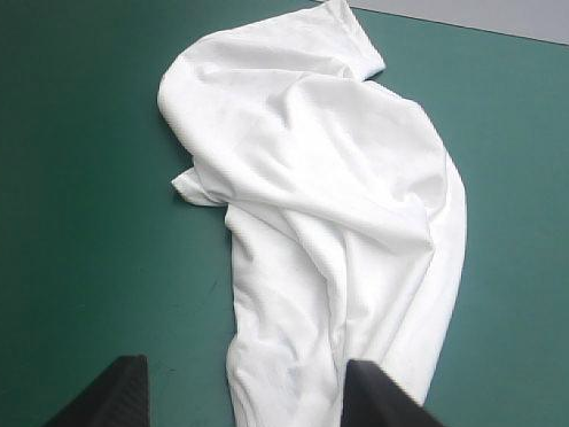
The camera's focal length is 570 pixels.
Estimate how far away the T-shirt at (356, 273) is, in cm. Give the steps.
Actual size ~ 21.0 cm
Endpoints: (234, 295), (464, 255)
Size in the image = sqrt((464 - 234)**2 + (295 - 255)**2) = 233 px
Depth = focal length * actual size / size in the image = 570 * 21.0 / 233 = 51.4 cm
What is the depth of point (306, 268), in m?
0.491
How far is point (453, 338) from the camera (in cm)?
48.1
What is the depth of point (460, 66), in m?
0.641
